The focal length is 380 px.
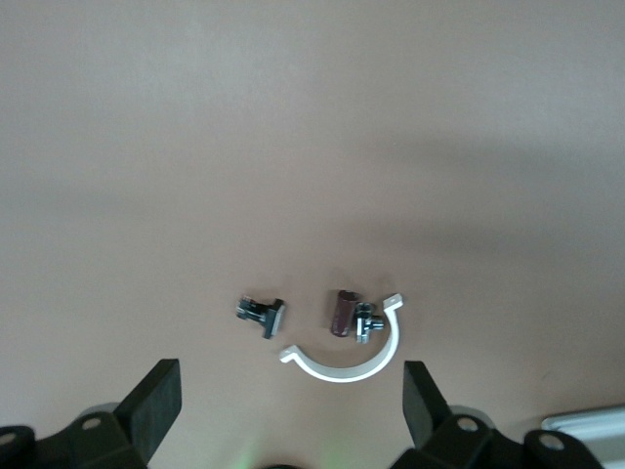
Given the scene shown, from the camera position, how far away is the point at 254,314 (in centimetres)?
54.3

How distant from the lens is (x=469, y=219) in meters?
0.501

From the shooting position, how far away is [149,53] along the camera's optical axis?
0.450 metres

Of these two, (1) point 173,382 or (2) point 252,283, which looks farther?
(2) point 252,283

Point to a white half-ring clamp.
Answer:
(344, 375)

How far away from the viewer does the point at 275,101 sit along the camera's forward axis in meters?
0.462

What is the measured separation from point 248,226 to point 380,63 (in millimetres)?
263

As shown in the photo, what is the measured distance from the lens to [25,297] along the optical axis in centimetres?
56.9

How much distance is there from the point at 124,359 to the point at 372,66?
56.4cm

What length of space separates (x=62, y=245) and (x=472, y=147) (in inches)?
22.67

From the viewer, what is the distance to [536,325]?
1.799 ft

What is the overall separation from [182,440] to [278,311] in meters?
0.324

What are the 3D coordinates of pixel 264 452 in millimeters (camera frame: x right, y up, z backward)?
(-89, -371, -651)

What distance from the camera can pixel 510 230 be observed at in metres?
0.503

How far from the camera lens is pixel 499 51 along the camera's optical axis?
434 millimetres

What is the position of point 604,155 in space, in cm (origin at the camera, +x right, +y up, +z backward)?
(36.0, 10.3, -46.7)

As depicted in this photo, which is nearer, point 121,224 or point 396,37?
point 396,37

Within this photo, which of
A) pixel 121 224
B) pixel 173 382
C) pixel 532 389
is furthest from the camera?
pixel 532 389
